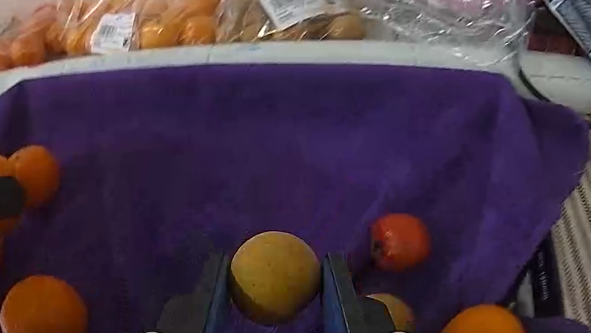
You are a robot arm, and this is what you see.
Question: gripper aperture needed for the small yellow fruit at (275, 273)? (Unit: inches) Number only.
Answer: 1.0

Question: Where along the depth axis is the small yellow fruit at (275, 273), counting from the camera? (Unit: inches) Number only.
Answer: 4.2

